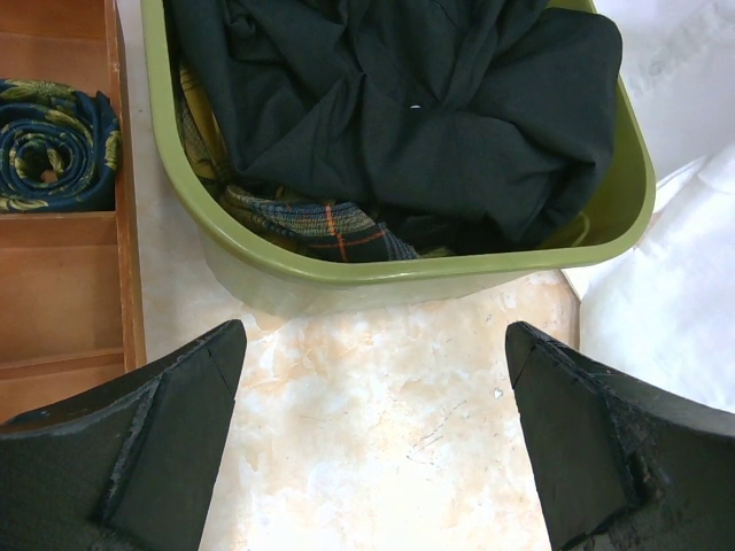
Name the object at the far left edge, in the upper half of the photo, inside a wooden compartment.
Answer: A rolled patterned cloth
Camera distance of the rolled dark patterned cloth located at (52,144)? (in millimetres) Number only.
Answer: 279
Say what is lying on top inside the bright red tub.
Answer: The tub is green; black cloth is on top
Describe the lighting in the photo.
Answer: Bright and fairly even
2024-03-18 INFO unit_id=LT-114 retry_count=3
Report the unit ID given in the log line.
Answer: The unit ID is LT-114.
